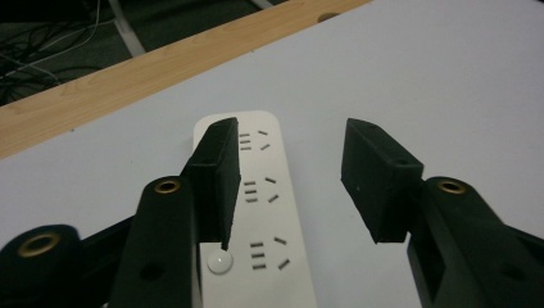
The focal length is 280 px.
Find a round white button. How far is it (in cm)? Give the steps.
Position in the image: (219, 263)
Edge pixels: (207, 261), (233, 261)
Size in pixels = 233 - 207 = 26 px
Actual size ≈ 1.5 cm
Distance = focal length × actual size / size in pixels = 280 × 1.5 / 26 = 16.2 cm
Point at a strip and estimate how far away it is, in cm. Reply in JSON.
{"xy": [257, 212], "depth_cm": 18.3}
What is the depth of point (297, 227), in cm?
17.7
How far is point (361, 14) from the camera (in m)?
0.382
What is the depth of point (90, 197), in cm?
21.8
